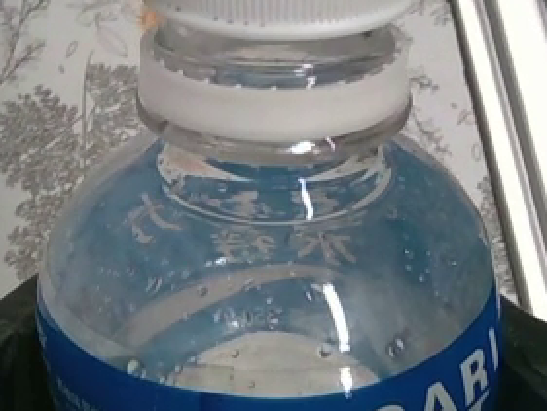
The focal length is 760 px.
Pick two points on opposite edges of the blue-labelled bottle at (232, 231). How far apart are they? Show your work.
Real size: about 5.5 cm
Opposite edges: (55, 231), (481, 231)
Size in the image = 481 - 55 = 426 px
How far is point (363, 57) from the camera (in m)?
0.076
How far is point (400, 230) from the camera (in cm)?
8.8
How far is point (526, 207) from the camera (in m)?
0.353
